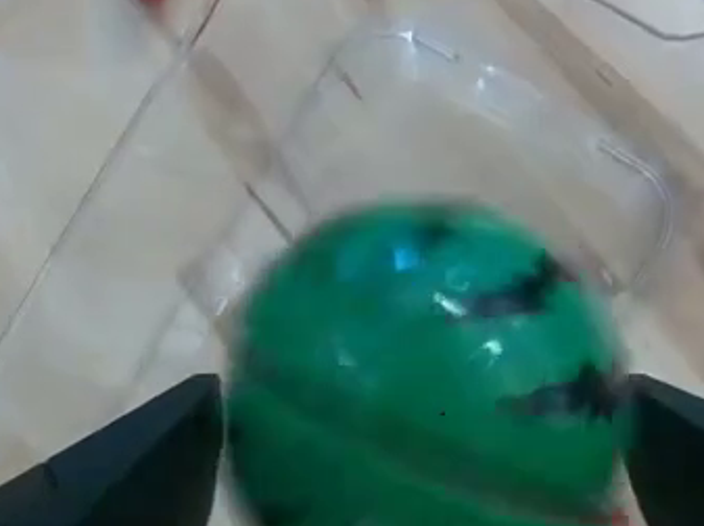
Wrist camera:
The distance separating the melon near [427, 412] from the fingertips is 2.1 cm.
